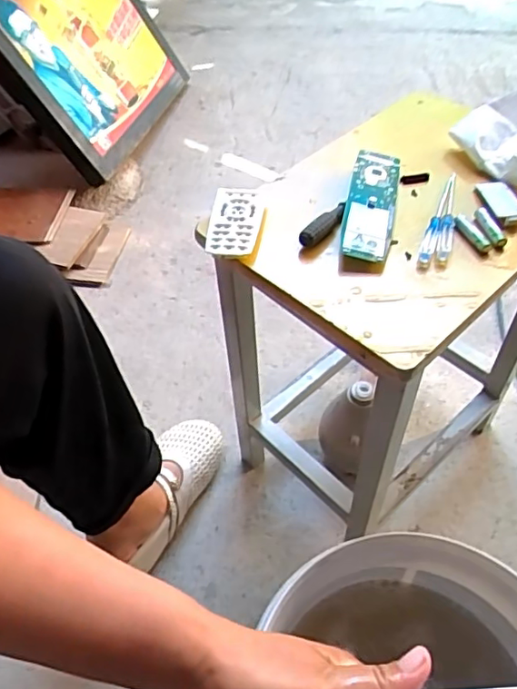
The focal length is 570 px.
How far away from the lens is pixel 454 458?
2.656 feet

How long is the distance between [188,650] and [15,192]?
1.15m

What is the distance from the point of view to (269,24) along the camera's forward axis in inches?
78.35

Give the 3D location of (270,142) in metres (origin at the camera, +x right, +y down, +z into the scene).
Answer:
(0.028, -0.491, 1.378)

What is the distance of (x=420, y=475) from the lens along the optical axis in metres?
0.71

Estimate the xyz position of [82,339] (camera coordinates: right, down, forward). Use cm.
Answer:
(-14.7, -0.5, 47.4)

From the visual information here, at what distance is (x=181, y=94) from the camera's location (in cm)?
150.7

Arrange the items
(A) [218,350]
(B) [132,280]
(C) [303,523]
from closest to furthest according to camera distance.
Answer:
(C) [303,523], (A) [218,350], (B) [132,280]

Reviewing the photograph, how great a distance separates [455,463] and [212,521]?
35.1 cm

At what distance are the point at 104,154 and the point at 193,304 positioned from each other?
1.403 ft

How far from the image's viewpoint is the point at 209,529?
0.77 meters

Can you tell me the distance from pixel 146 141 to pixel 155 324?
0.57 meters

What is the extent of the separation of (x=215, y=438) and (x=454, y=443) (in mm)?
323

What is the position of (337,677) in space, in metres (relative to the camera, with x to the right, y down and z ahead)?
(0.040, 0.168, 0.288)

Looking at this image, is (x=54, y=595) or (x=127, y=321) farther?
(x=127, y=321)

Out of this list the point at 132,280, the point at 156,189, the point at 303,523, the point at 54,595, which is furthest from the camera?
the point at 156,189

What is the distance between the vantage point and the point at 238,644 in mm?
296

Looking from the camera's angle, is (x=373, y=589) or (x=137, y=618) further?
(x=373, y=589)

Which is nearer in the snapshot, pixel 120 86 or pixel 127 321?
pixel 127 321

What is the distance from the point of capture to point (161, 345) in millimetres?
997

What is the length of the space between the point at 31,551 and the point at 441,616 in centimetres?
42.0

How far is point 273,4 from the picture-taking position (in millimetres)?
2083

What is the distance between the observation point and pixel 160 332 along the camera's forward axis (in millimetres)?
1017
